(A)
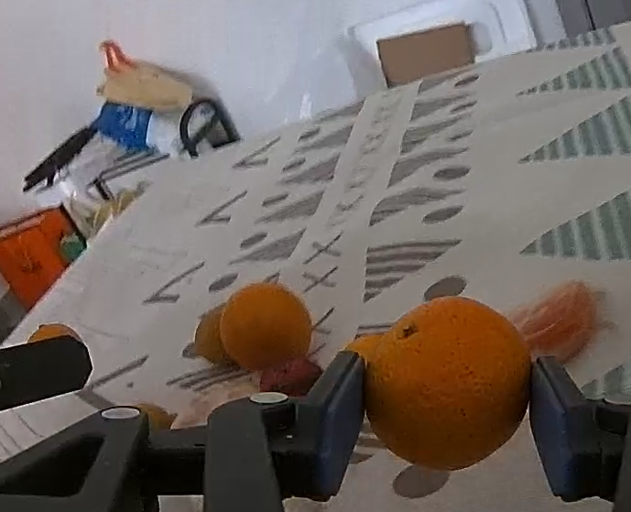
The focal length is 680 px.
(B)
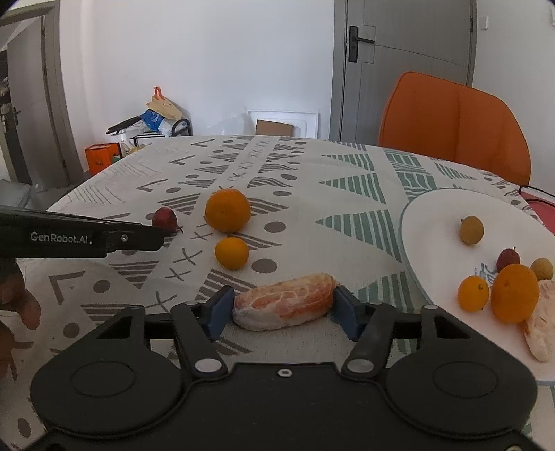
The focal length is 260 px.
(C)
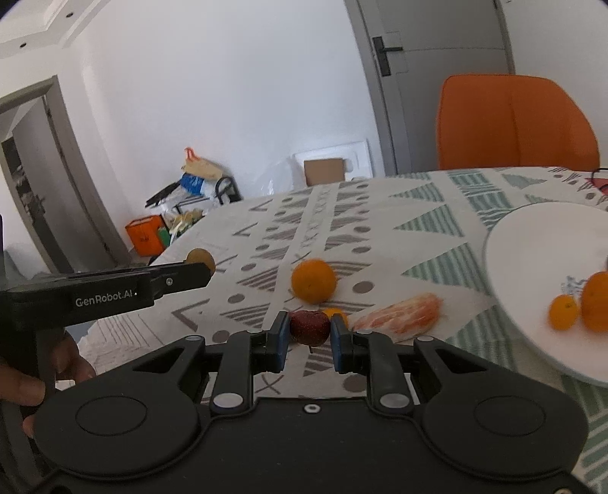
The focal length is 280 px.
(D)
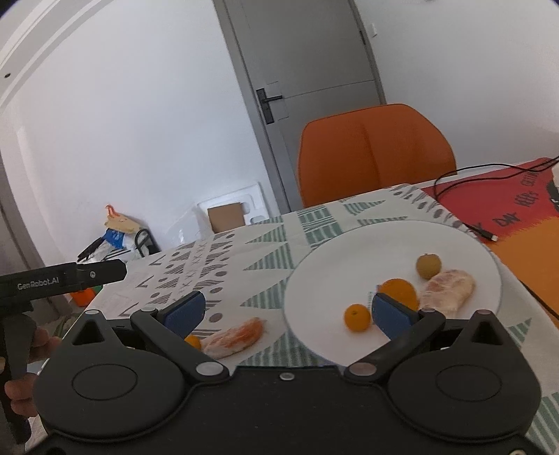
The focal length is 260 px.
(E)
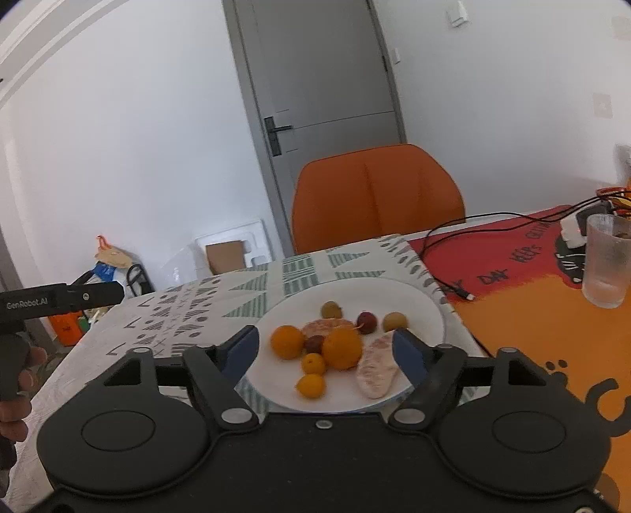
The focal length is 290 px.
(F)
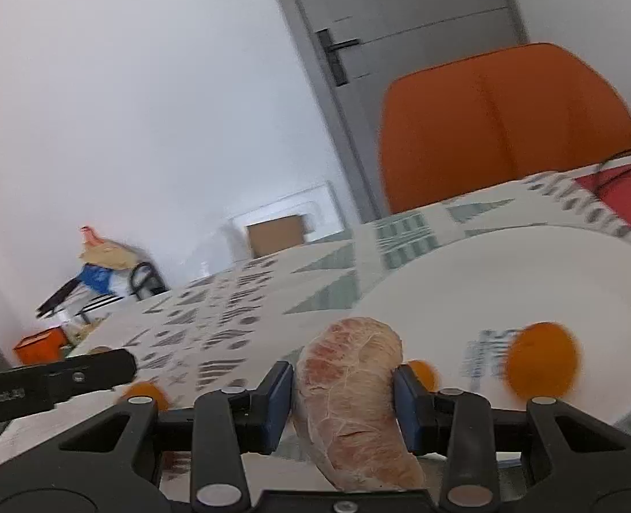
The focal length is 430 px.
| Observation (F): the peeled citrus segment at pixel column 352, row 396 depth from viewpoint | 11 cm |
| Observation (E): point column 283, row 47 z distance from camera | 137 cm |
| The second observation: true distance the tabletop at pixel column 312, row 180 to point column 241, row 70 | 152 cm |
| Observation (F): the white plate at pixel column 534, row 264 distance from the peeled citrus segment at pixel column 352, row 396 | 22 cm |
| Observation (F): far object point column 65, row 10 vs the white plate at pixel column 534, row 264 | Point column 65, row 10 |
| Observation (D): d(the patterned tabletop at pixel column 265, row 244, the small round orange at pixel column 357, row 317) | 24 cm |
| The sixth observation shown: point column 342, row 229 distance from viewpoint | 177 cm |
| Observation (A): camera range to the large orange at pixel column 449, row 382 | 12 cm |
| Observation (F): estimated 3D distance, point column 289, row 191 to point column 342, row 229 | 27 cm |
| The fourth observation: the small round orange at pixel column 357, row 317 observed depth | 21 cm |
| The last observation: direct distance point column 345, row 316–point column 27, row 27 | 228 cm |
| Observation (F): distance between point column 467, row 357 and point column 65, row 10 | 221 cm |
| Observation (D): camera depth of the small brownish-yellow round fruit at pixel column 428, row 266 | 23 cm |
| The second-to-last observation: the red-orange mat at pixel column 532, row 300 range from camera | 30 cm |
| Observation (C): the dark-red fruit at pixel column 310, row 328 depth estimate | 12 cm |
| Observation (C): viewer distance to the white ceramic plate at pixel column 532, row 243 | 20 cm |
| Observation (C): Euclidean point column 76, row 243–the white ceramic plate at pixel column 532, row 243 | 324 cm |
